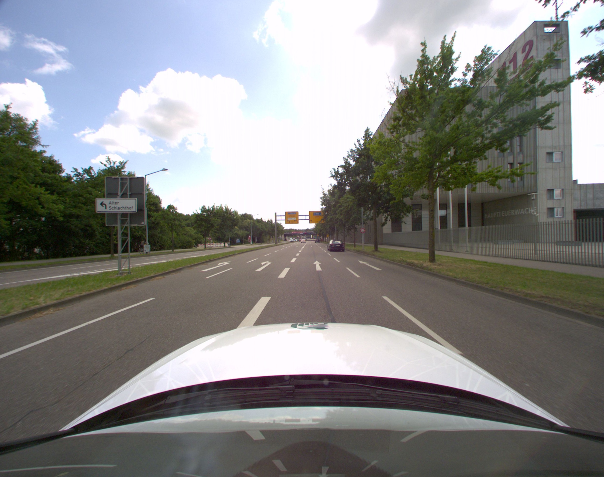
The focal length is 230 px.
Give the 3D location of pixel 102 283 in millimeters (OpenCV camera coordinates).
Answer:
(-6076, 1372, 6737)

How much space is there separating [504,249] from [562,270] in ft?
19.8

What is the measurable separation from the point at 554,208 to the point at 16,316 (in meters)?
48.1

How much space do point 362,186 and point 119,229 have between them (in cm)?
3431

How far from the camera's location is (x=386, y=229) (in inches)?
1590

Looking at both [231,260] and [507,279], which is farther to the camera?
[231,260]

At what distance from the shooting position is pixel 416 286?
693 cm

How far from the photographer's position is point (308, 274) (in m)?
9.34

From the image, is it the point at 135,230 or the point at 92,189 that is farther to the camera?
the point at 135,230

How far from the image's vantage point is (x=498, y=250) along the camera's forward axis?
15.7 metres

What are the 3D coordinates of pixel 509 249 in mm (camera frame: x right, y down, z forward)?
(13345, 807, 14812)

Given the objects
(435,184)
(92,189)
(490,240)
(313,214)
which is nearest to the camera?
(435,184)

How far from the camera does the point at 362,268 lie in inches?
448

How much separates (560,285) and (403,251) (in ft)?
52.2

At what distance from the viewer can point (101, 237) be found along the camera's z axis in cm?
3027

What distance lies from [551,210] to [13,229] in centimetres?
6033

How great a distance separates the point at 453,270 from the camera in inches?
369

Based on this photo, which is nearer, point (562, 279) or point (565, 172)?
point (562, 279)

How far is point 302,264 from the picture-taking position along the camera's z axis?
1333 cm

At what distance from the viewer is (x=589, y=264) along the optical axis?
420 inches

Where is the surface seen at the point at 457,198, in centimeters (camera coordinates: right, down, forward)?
(2334, -588, 3489)

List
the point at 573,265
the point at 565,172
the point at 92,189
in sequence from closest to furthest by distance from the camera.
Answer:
the point at 573,265 → the point at 92,189 → the point at 565,172

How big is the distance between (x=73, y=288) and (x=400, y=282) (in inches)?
383
